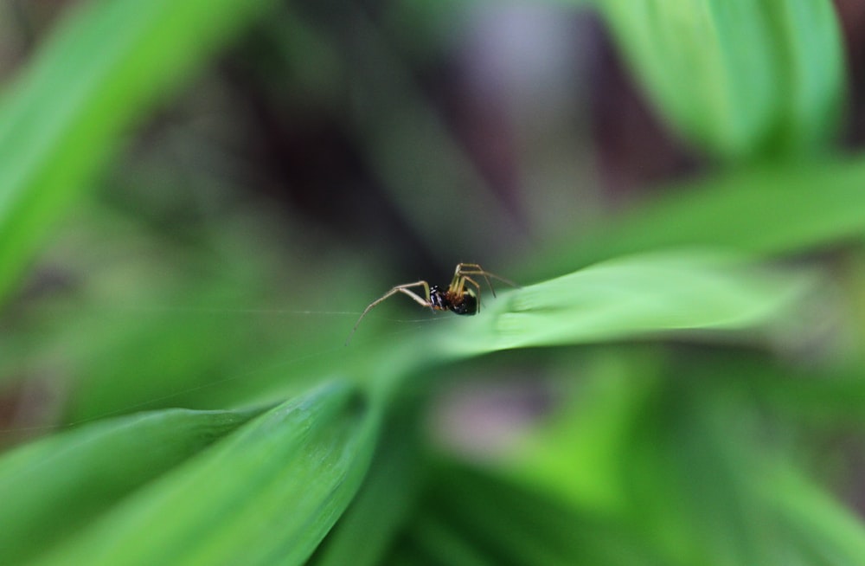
**Quick one: how much further out is the spot at column 777, row 99 than the spot at column 174, row 455?**
about 2.3 cm

**quick check: the spot at column 440, row 479 or the green leaf at column 639, row 304 closer to cam?**
the green leaf at column 639, row 304

**In three-dimensional space, how far apart are the green leaf at column 639, row 304 and the spot at column 777, row 99?**
about 3.1 cm

**Estimate how far the spot at column 440, row 479 lies from the spot at column 174, row 455 in the physical scene.**
about 3.3 cm

**Range to the spot at column 725, row 6?**
about 6.7 cm

